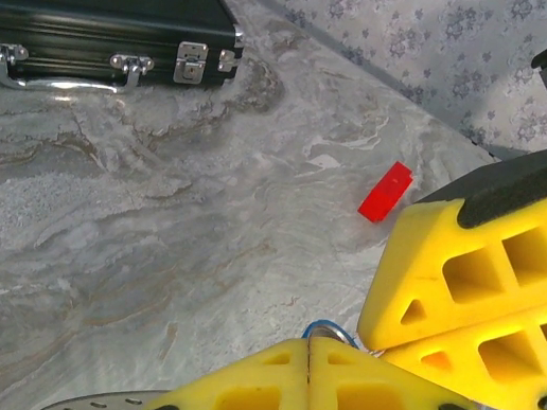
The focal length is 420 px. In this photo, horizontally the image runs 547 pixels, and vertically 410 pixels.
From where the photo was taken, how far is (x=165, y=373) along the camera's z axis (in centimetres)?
24.2

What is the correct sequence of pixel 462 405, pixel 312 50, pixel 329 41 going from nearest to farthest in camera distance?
pixel 462 405
pixel 312 50
pixel 329 41

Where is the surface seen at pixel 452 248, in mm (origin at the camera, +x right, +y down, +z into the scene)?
(37, 9, 83)

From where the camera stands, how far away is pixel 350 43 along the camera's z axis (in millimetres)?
664

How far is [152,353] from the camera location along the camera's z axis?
9.73 inches

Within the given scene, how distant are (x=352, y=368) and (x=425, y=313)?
2.3 cm

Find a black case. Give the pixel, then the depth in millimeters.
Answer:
(93,15), 334 millimeters

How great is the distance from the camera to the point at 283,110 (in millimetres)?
453

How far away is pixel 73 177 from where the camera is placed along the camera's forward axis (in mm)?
310

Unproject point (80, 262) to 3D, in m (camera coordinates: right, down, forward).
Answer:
(-0.122, 0.036, 0.270)

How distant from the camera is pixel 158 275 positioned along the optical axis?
11.05 inches

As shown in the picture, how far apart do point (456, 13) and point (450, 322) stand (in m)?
0.595

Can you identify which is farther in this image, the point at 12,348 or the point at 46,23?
the point at 46,23

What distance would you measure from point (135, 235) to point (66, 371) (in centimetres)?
9.7

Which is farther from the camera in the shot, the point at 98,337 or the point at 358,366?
the point at 98,337

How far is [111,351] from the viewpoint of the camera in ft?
0.791

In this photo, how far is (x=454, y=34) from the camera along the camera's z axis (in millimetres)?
571

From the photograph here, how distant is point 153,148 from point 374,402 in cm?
31.7
